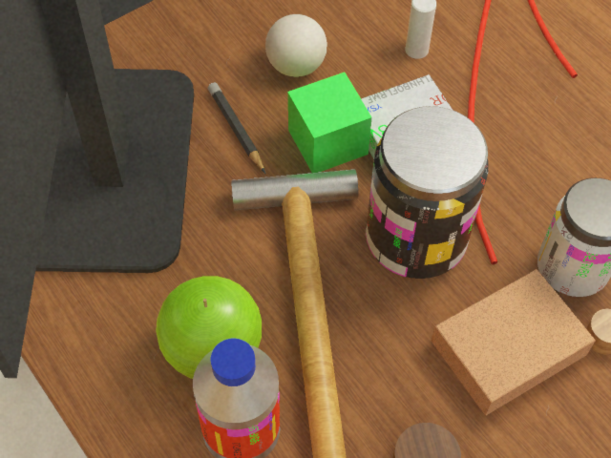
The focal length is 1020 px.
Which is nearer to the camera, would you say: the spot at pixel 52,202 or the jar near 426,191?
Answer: jar near 426,191
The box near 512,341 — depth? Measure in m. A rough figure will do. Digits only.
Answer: 0.81
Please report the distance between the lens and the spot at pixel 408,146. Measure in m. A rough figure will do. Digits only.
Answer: 0.78
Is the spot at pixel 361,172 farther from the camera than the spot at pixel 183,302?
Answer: Yes.
